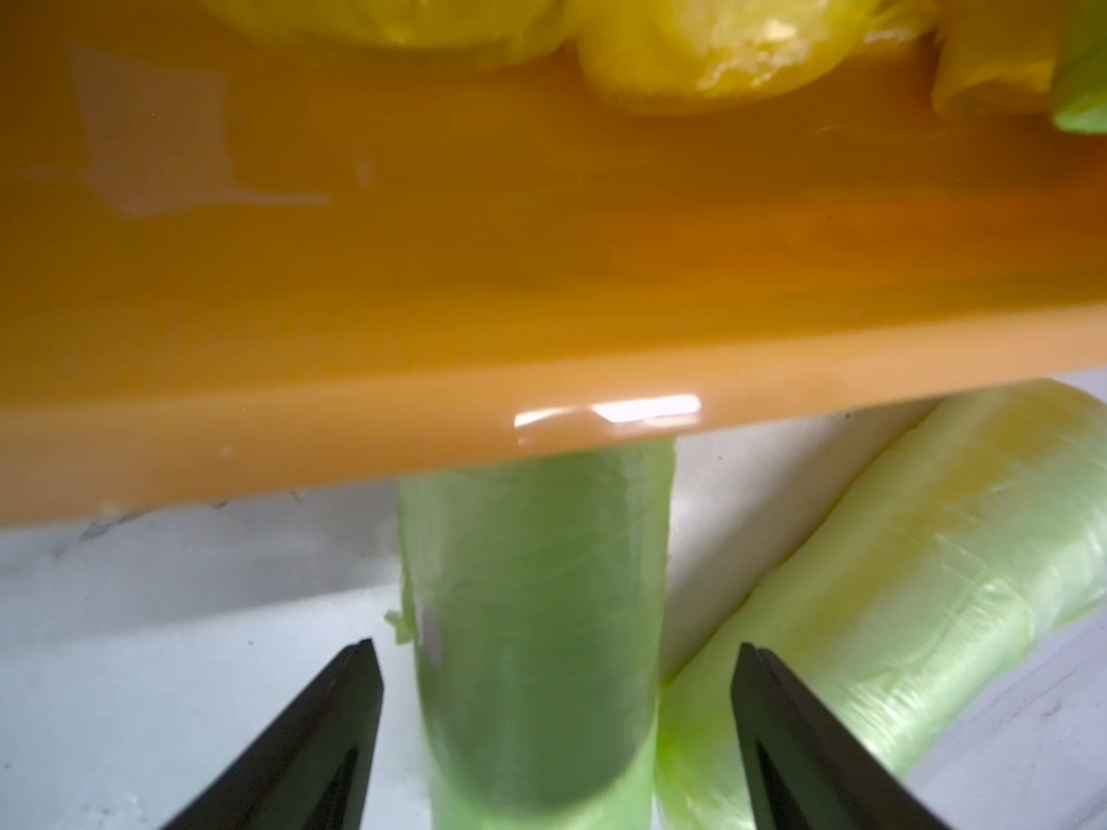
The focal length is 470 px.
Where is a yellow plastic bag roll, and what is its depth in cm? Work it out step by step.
Pixel: (671, 56)
Opposite edges: (578, 56), (846, 56)
Apparent span = 846 - 578 = 268 px
True span ≈ 4.1 cm
Distance = focal length × true span / apparent span = 470 × 4.1 / 268 = 7.2 cm
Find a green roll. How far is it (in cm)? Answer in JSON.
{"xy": [967, 545], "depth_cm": 10.9}
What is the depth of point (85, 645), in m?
0.098
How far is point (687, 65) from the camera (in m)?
0.068
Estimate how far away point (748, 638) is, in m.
0.124
